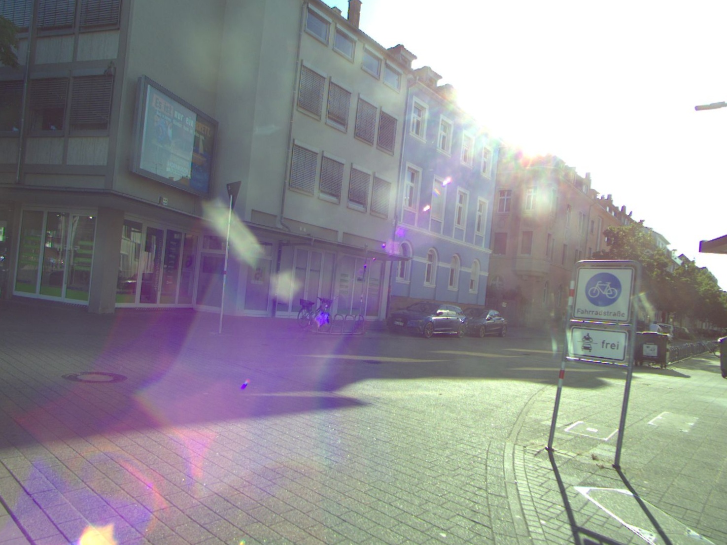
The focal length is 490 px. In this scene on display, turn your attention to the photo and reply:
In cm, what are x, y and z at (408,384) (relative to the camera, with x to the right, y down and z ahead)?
(86, 205, 924)

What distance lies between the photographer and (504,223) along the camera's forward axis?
140 ft

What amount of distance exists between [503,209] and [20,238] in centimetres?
3652

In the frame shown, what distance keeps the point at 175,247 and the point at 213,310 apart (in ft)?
9.58

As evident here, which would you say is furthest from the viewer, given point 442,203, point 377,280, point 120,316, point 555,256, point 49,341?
point 555,256

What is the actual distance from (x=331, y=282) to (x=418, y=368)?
1061cm

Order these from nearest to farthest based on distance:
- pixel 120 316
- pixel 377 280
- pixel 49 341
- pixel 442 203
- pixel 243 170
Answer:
pixel 49 341, pixel 120 316, pixel 243 170, pixel 377 280, pixel 442 203

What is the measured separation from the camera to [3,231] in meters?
15.6

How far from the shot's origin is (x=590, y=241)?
52.3 meters

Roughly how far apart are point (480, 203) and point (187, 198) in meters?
21.3

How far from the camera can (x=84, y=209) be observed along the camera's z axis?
1425 centimetres

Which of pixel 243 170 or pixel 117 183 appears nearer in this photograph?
pixel 117 183

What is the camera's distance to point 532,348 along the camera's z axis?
22.2 meters

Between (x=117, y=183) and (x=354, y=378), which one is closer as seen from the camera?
(x=354, y=378)

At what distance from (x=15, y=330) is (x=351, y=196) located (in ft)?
49.0

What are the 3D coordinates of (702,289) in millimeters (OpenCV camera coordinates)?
(49688, 2412, 73797)

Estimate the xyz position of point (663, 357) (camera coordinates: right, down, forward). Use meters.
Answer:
(11.41, 3.12, 18.97)

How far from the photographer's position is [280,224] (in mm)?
19115

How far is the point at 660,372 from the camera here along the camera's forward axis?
17087mm

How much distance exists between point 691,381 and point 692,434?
930 cm

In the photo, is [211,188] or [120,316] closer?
[120,316]

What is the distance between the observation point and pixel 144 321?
44.2 ft

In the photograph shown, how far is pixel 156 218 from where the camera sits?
1560 cm
